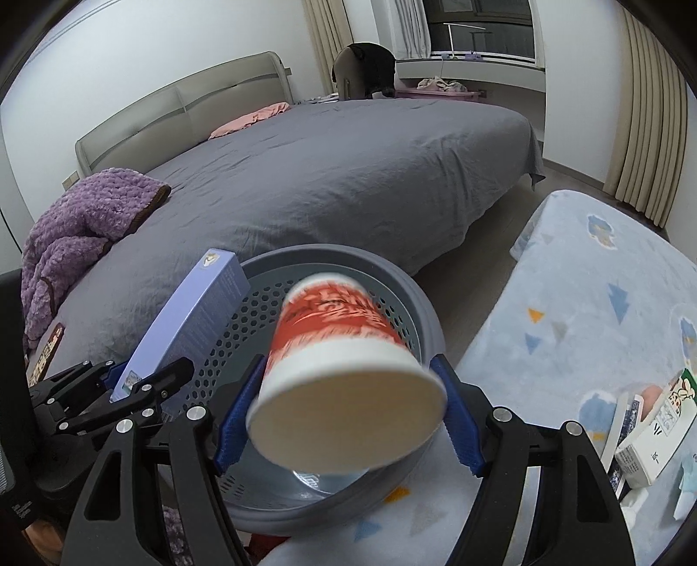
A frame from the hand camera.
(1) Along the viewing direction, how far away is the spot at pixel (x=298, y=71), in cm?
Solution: 193.2 cm, roughly.
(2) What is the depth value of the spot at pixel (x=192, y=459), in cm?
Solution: Looks like 5.0 cm.
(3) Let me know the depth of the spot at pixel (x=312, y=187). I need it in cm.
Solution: Roughly 38.9 cm.
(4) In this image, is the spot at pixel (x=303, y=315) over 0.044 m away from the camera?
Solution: Yes
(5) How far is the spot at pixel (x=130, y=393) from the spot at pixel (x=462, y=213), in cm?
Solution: I get 69.4 cm.
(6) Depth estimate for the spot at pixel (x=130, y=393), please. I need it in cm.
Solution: Around 10.4 cm.
